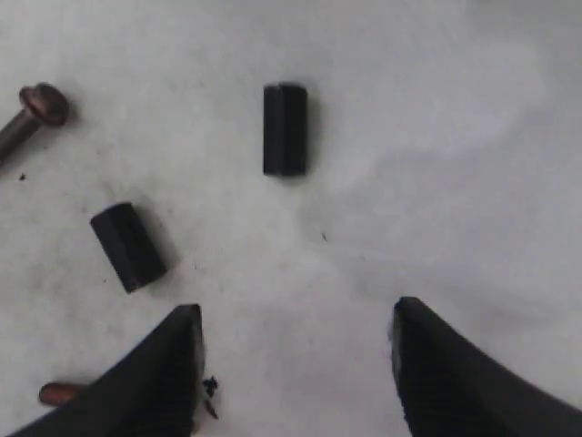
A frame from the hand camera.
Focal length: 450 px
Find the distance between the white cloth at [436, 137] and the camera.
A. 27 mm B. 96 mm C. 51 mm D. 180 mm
D. 180 mm
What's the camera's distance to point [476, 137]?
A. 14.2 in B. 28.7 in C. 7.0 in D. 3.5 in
C. 7.0 in
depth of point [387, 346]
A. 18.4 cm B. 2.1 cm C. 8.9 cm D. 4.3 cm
A. 18.4 cm
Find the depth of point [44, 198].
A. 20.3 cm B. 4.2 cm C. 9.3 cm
A. 20.3 cm
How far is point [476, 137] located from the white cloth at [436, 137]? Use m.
0.015 m
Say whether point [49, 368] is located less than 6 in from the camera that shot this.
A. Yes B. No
B. No
